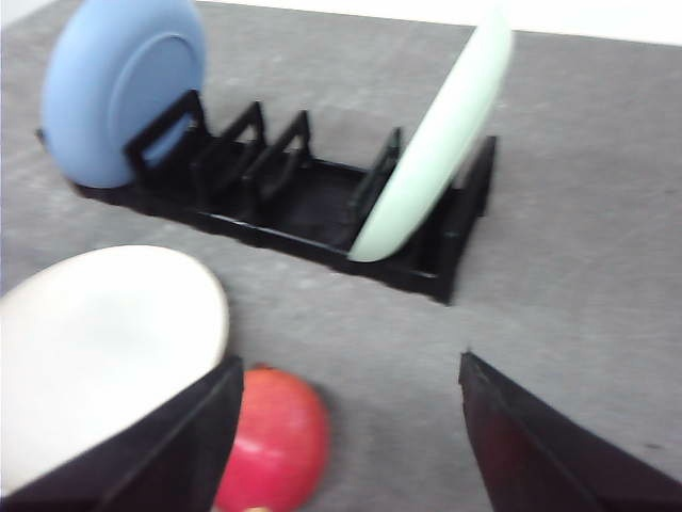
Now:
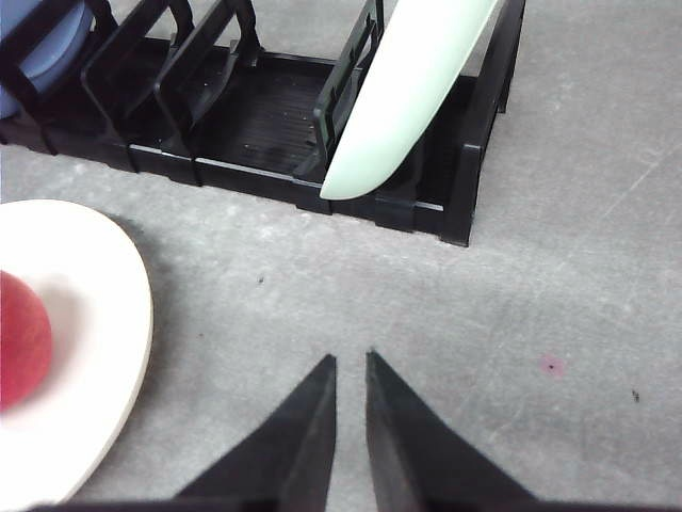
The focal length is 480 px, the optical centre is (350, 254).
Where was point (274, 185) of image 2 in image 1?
[314, 250]
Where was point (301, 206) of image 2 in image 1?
[331, 267]
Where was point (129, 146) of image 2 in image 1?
[210, 215]
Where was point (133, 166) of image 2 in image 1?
[211, 229]
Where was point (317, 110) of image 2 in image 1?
[350, 202]
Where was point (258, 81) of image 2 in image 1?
[307, 178]
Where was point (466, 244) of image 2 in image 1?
[448, 304]
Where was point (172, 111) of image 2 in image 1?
[252, 194]
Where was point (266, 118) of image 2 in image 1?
[311, 204]
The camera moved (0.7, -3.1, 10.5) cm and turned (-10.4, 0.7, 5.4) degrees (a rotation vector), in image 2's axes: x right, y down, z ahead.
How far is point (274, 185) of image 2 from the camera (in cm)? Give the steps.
Same point in image 1: (314, 250)
Lens distortion: small
Corrected for the turn = (314, 250) rotated by (10.4, -0.7, -5.4) degrees = (303, 166)
Disparity in x = 303 − 274 = 29 px
Pixels from centre = 303 − 350 = -47 px
Depth = (focal length × move right − pixels from centre × move ahead) / disparity = (480 × 0.7 − (-47) × 10.5) / 29 = (336 − (-493.5)) / 29 = 829.5 / 29 = 28.6 cm
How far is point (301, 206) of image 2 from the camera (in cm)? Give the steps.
Same point in image 1: (331, 267)
Lens distortion: small
Corrected for the turn = (331, 267) rotated by (10.4, -0.7, -5.4) degrees = (322, 181)
Disparity in y = 181 − 206 = -25 px
Pixels from centre = 181 − 254 = -73 px
Depth = (focal length × move down − pixels from centre × move ahead) / disparity = (480 × (-3.1) − (-73) × 10.5) / (-25) = (-1488 − (-766.5)) / (-25) = -721.5 / (-25) = 28.9 cm
